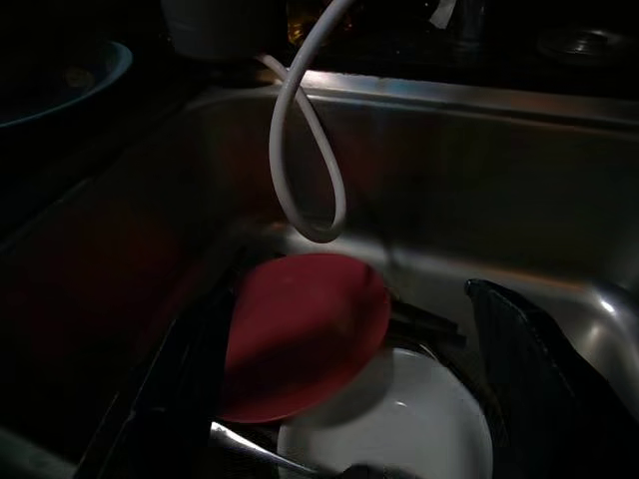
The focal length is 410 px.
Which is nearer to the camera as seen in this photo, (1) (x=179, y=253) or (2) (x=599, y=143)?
(2) (x=599, y=143)

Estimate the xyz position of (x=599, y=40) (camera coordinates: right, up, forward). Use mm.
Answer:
(241, 165, 344)

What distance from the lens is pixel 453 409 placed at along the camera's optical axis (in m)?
0.309

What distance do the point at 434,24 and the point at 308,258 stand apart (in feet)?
0.828

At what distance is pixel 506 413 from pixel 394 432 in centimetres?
25.3

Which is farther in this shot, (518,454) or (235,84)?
(235,84)

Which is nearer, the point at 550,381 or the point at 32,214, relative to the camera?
the point at 550,381

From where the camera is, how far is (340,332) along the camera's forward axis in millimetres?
333

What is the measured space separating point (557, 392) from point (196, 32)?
1.260ft

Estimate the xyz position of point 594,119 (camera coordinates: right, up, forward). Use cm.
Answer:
(19.3, 8.0, 28.0)

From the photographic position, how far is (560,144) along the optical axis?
0.294m

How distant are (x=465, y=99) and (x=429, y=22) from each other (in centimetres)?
13.9

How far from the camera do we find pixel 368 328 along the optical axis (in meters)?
0.329

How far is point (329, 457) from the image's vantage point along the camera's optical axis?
11.56 inches

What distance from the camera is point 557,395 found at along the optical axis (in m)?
0.072

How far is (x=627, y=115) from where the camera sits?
0.279 m

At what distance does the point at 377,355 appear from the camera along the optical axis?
35.0 cm
